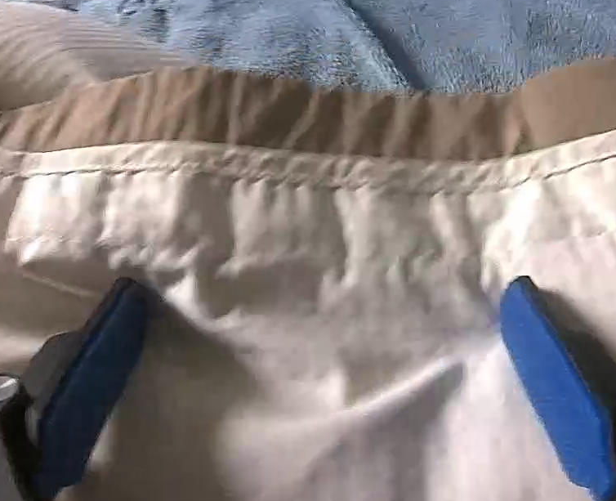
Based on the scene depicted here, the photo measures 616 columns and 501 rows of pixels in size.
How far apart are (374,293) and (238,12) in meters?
0.209

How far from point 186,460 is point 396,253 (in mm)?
71

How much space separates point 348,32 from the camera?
0.802ft

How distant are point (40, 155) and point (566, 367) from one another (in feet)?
0.462

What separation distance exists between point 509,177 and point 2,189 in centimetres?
14.1

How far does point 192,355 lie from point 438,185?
0.075 metres

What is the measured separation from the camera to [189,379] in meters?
0.115

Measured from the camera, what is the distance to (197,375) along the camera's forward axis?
0.380ft

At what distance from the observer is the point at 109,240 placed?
0.389 feet

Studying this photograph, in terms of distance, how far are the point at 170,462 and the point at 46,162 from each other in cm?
8.7

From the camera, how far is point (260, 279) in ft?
0.394

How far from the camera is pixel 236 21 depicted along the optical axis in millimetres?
261

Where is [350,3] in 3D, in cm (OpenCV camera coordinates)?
(2.3, -13.4, 25.1)

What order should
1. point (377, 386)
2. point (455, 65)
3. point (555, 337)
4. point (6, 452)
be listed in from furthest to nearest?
1. point (455, 65)
2. point (377, 386)
3. point (555, 337)
4. point (6, 452)

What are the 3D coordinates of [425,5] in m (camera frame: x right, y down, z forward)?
(0.064, -0.131, 0.243)

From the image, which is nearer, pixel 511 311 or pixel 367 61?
pixel 511 311

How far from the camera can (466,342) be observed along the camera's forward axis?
117 millimetres

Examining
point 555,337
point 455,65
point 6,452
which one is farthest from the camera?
point 455,65

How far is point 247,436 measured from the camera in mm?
109

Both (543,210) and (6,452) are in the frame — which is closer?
(6,452)

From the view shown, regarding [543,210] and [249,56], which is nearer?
[543,210]

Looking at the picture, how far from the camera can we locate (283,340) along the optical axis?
0.119 m

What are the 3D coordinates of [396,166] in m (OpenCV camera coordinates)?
(0.023, -0.022, 0.128)
